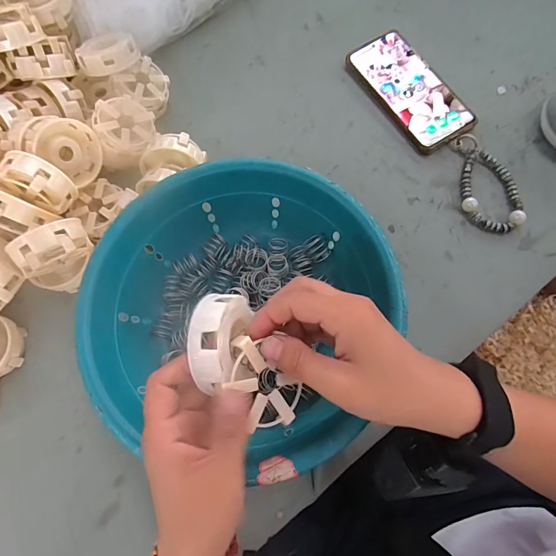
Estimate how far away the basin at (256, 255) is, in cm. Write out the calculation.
Opposite edges: (75, 322), (408, 322)
Physical size across the line of sight ≈ 31.2 cm
Size in the image = 408 - 75 = 333 px
Focal length ≈ 360 px
Depth = focal length · physical size / size in the image = 360 · 31.2 / 333 = 33.7 cm
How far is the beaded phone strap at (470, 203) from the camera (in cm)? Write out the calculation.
Opposite edges: (465, 133), (502, 234)
Physical size across the line of sight ≈ 12.1 cm
Size in the image = √((502 - 465)² + (234 - 133)²) = 108 px
Depth = focal length · physical size / size in the image = 360 · 12.1 / 108 = 40.3 cm
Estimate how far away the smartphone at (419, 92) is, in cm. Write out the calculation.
Opposite edges: (364, 44), (453, 140)
Physical size across the line of sight ≈ 16.2 cm
Size in the image = √((453 - 364)² + (140 - 44)²) = 131 px
Depth = focal length · physical size / size in the image = 360 · 16.2 / 131 = 44.5 cm
